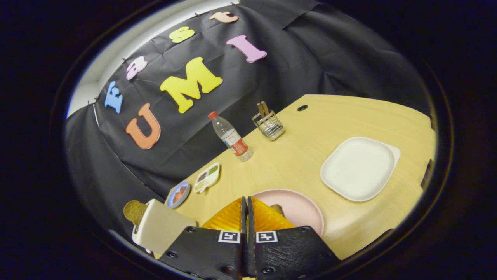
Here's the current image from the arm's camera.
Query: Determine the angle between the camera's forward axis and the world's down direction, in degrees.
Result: Around 72°
